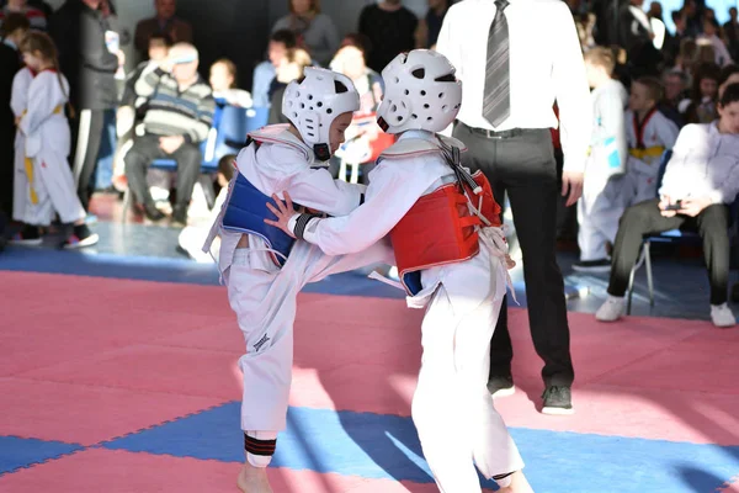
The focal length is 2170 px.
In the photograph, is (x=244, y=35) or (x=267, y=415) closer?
(x=267, y=415)

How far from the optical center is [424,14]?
85.9ft

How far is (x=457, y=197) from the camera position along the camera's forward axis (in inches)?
273

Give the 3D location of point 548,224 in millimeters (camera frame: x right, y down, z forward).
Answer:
(771, -93, 9331)

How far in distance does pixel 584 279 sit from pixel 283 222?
30.1 feet

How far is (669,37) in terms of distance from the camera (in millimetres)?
26333

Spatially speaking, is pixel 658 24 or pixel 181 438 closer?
pixel 181 438

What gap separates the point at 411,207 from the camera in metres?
6.91

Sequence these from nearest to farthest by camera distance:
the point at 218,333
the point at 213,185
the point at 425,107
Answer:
1. the point at 425,107
2. the point at 218,333
3. the point at 213,185

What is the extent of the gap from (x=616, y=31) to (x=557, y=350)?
13409 millimetres

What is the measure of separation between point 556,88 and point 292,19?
43.0 feet

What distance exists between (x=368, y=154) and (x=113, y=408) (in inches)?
314

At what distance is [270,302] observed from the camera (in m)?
7.43

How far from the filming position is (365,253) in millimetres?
7479

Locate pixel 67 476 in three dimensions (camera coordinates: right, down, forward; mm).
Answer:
(-1106, 840, 7930)

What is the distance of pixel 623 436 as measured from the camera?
354 inches

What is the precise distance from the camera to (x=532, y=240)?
366 inches

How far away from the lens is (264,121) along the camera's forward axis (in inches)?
794

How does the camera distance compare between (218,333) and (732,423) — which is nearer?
(732,423)

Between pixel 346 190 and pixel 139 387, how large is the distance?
346 centimetres

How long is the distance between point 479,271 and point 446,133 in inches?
109

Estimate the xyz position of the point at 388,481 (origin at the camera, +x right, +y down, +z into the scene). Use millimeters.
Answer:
(70, 856, 7909)

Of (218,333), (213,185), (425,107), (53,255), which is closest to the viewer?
(425,107)
